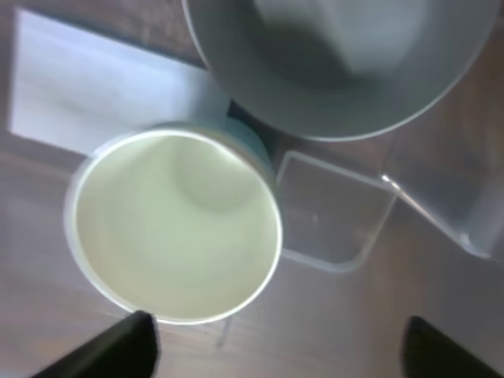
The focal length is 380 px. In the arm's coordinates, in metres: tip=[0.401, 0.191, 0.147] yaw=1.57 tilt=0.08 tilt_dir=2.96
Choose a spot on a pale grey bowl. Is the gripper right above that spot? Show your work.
Pale grey bowl: pixel (336, 67)
Going straight down, the gripper lands at: (273, 248)
Error right in the image ~ 0.036 m
Error up in the image ~ 0.067 m
Image right, in the arm's axes = (cos(yaw), sin(yaw)) = (cos(1.57), sin(1.57)) = (0.001, 1.000)
Image up, in the arm's axes = (-sin(yaw), cos(yaw)) = (-1.000, 0.001)
Move = error right * image right + error up * image up = 0.036 * (0.001, 1.000) + 0.067 * (-1.000, 0.001) = (-0.067, 0.036) m
Target = tip + move = (0.401, 0.191) + (-0.067, 0.036) = (0.334, 0.227) m
Distance to move = sqrt((-0.067)**2 + 0.036**2) = 0.076 m
Lined up (within 0.02 m)? 0.076 >= 0.02, so no
